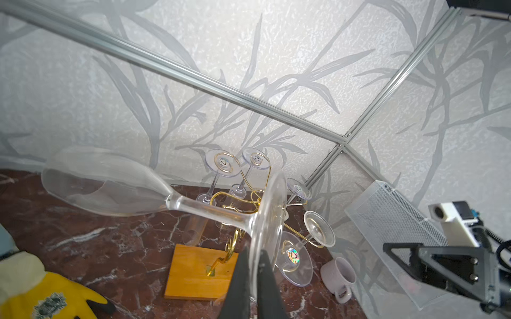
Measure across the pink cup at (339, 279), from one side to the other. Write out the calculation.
True size ~ 12.4 cm
Edges: (328, 289), (353, 269)
Size in the image = sqrt((353 - 328)**2 + (289 - 269)**2) = 32 px
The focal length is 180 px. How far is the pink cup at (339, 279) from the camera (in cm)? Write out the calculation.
Distance = focal length * true size / size in the image = 180 * 12.4 / 32 = 69.8 cm
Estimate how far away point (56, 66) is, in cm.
40.2
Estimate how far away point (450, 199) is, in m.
0.598
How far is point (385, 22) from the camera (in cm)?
60.8
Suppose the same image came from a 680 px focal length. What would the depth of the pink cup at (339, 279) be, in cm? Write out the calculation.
Distance = focal length * true size / size in the image = 680 * 12.4 / 32 = 263.5 cm
